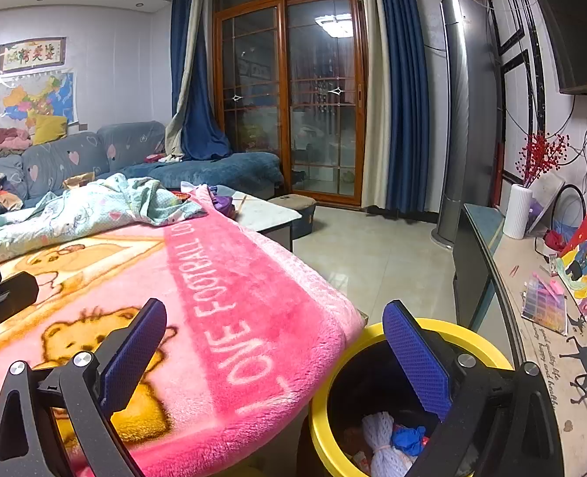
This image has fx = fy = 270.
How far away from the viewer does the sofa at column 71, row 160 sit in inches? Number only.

72.3

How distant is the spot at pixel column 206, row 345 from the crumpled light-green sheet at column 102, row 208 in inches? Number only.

20.1

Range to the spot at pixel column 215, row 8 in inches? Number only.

85.5

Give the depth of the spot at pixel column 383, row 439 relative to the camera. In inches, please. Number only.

13.0

